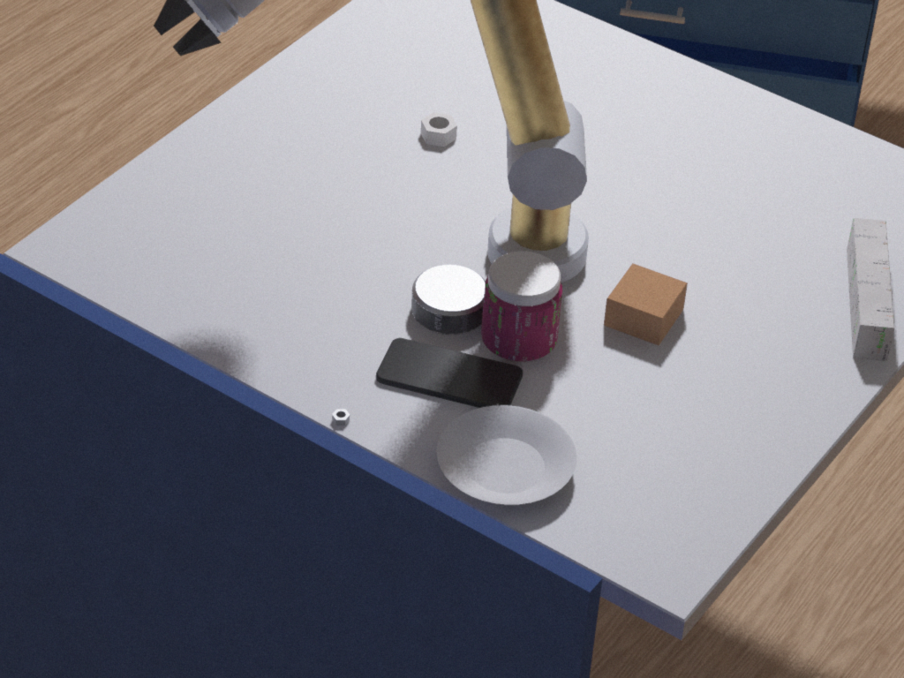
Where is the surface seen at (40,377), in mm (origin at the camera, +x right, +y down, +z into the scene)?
(-402, 38, 2265)

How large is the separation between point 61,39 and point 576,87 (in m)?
1.475

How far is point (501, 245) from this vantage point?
2.605 meters

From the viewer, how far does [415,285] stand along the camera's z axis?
2.549m

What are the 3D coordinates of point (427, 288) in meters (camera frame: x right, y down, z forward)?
(-0.027, -0.056, 2.545)

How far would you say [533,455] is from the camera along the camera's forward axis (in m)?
2.403

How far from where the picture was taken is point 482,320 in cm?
252.0

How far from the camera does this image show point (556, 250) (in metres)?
2.603

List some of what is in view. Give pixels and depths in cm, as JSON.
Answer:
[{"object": "box", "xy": [645, 304], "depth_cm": 253.3}, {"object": "can", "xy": [448, 299], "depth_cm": 253.2}]

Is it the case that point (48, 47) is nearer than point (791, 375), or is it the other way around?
point (791, 375)

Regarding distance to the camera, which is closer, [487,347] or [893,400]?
[487,347]

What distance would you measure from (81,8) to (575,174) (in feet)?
6.163

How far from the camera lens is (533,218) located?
101.28 inches

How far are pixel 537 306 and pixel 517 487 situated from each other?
0.690 feet

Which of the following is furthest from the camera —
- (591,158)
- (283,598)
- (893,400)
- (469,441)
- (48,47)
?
(48,47)

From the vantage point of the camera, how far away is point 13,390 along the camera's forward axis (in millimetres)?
2308

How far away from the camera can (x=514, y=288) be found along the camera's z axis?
2458mm

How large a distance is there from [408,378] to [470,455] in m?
0.127
